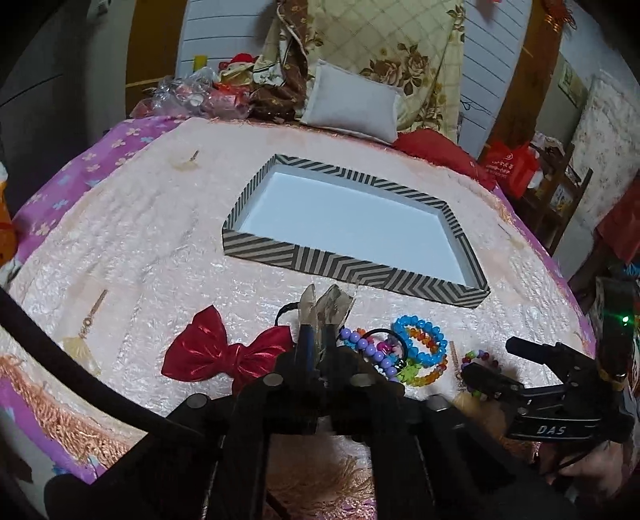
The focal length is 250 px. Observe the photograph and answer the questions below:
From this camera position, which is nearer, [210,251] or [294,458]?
[294,458]

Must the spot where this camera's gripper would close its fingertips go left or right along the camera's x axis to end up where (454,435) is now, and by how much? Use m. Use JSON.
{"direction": "right", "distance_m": 0.038}

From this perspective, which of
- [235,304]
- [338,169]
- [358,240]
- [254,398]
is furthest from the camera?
[338,169]

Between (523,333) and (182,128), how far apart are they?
86.6cm

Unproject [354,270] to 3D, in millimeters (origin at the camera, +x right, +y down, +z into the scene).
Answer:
(35, 2, 254)

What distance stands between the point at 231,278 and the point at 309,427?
7.89 inches

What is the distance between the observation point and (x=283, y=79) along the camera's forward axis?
77.6 centimetres

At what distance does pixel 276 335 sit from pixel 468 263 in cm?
29.7

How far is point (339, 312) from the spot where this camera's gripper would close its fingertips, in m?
0.03

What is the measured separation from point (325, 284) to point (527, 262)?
1.757 ft

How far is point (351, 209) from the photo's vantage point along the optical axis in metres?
0.38

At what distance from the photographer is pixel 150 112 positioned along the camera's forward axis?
23.36 inches

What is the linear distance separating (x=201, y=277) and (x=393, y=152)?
671 mm

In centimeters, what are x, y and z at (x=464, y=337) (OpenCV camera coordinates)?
(17.2, 8.3, 25.0)

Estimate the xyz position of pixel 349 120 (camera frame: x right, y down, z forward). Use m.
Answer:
(0.115, -0.589, 0.848)

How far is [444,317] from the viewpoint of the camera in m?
0.27

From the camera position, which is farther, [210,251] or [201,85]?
[201,85]

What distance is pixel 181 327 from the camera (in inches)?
7.46

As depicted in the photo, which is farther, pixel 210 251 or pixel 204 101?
pixel 204 101

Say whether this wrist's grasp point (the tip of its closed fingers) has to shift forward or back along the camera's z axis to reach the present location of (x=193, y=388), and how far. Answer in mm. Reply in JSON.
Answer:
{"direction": "forward", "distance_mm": 27}

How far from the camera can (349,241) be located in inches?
12.52

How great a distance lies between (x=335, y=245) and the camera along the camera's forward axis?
1.009 ft

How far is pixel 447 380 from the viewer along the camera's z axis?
208mm

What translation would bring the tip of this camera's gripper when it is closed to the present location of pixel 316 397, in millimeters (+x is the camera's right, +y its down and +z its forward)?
(-1, 8, -56)

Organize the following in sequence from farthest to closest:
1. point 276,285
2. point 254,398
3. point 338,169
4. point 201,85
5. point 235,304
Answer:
point 201,85, point 338,169, point 276,285, point 235,304, point 254,398

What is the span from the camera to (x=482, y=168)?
739 millimetres

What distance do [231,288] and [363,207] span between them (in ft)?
0.82
